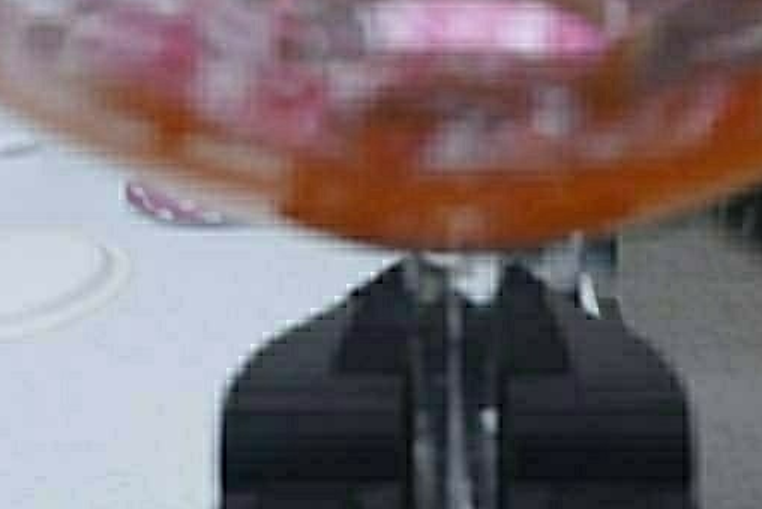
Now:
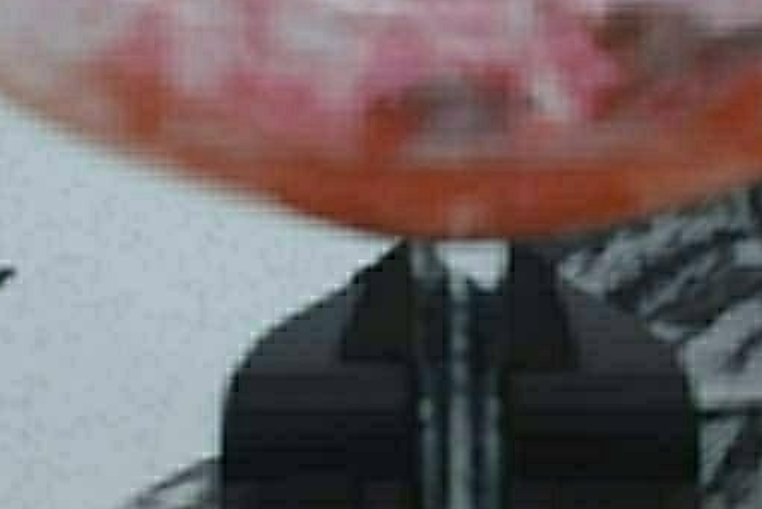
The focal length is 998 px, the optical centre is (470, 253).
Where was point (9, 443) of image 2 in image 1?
out of view
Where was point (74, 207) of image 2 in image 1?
out of view
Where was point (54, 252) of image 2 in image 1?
out of view
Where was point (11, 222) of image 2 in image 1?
out of view
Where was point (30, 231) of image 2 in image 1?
out of view
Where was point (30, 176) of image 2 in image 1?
out of view
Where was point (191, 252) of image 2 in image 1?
out of view
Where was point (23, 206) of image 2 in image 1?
out of view
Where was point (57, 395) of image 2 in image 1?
out of view
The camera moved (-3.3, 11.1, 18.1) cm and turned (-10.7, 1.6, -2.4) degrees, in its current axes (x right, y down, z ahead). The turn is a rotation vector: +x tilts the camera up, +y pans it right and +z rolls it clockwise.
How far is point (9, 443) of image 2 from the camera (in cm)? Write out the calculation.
Match in image 1: out of view, so can't triangulate
Depth ≈ 26.4 cm
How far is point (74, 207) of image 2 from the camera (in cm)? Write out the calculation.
Match in image 1: out of view, so can't triangulate
Depth ≈ 32.1 cm
